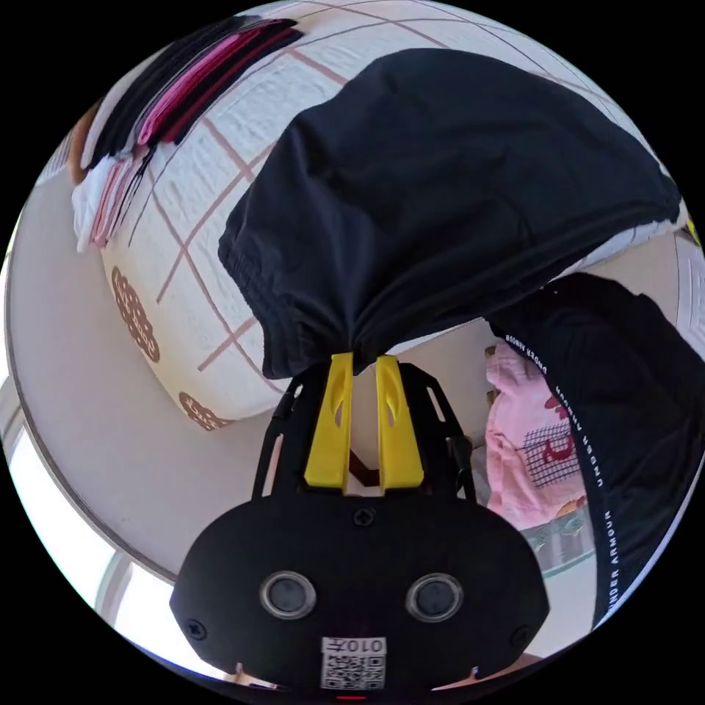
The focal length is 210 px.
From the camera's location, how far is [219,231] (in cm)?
28.9
